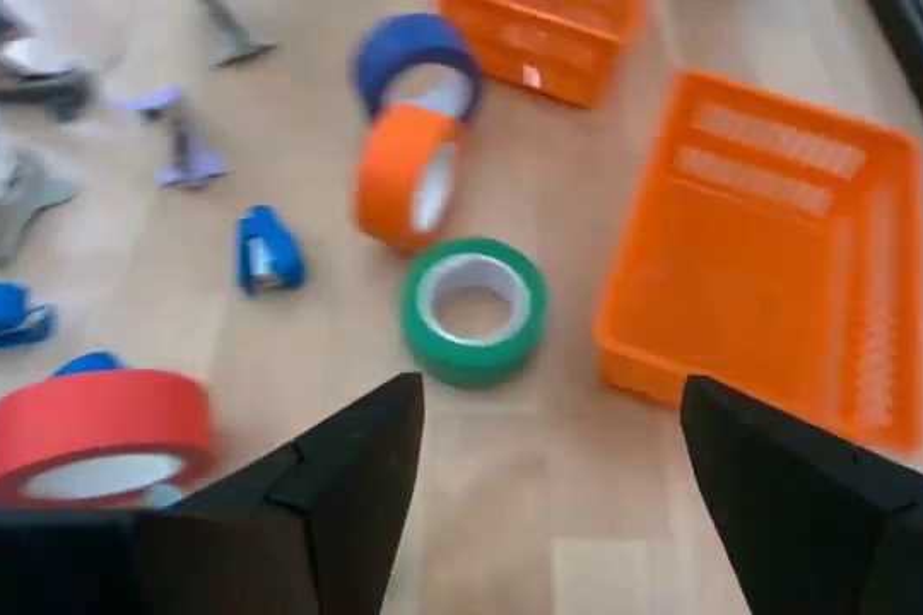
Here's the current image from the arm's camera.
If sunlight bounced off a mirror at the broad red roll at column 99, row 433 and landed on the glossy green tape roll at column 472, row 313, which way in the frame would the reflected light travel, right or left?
right
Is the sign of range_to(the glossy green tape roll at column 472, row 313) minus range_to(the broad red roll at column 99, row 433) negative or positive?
positive
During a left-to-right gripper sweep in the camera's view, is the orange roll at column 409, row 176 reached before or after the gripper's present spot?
before
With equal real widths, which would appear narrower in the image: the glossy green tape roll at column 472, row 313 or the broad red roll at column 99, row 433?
the glossy green tape roll
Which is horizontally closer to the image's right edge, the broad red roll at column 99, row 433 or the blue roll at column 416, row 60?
the blue roll
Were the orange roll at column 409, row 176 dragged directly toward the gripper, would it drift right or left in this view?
right
